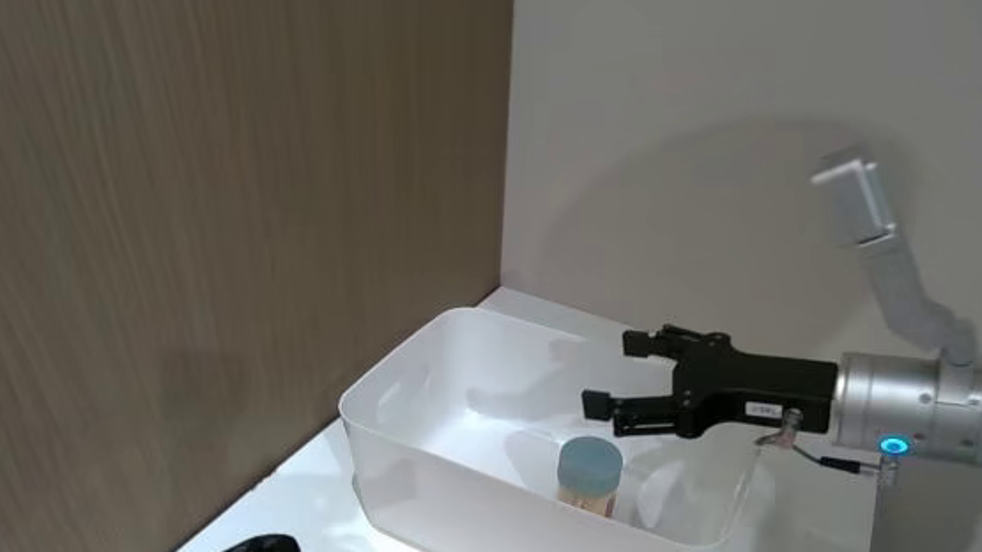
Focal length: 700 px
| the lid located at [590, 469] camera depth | 53.5 cm |
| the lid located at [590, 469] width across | 5.0 cm |
